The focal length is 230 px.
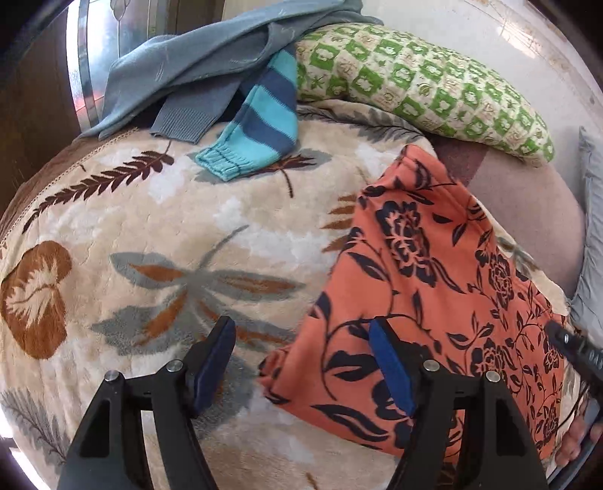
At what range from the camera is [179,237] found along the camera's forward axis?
172mm

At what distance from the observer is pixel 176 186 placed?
8.01 inches

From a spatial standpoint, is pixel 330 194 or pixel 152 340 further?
pixel 330 194

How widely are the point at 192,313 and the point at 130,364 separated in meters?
0.060

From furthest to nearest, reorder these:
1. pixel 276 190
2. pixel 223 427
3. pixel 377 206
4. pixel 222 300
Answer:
1. pixel 276 190
2. pixel 377 206
3. pixel 222 300
4. pixel 223 427

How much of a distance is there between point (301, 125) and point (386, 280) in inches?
10.15

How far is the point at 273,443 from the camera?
0.110m

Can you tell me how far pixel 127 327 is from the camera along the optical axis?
4.87 inches

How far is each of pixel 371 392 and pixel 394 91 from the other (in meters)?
0.367

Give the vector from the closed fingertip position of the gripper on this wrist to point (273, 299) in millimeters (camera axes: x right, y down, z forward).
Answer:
(-19, -5, 35)

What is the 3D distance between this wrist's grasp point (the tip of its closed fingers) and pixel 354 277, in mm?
41

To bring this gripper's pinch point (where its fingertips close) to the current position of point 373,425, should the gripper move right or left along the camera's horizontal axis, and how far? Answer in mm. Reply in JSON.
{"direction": "right", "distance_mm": 42}

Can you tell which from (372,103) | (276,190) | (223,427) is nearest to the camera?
(223,427)

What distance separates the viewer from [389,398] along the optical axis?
111 mm

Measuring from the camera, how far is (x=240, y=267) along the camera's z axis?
172 mm

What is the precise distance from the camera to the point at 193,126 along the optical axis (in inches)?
9.71

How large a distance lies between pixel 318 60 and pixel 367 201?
24.9 centimetres

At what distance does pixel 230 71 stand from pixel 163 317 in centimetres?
29.8

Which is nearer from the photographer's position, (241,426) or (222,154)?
(241,426)

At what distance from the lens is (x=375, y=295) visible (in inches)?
5.45

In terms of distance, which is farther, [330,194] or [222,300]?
[330,194]

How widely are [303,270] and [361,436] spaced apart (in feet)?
0.423

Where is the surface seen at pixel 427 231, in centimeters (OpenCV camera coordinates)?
(12.3, -2.7, 19.8)

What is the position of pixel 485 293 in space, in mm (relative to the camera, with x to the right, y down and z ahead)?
(203, 38, 192)

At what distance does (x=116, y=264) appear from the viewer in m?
0.146

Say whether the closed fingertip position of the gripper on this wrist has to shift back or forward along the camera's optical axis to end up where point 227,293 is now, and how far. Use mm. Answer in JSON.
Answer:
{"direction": "forward", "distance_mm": 28}

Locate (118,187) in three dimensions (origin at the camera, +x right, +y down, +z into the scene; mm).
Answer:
(-199, -78, 187)
